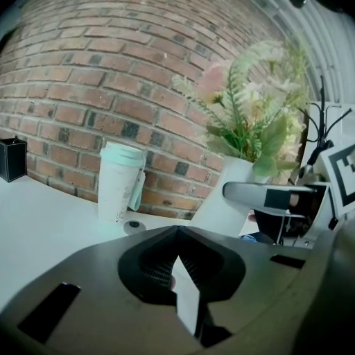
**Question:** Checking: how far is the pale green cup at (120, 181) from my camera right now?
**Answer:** ~18.3 centimeters.

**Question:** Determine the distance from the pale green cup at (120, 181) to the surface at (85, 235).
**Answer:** ~14.7 centimeters.

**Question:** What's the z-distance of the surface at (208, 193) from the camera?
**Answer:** ~39.3 centimeters.

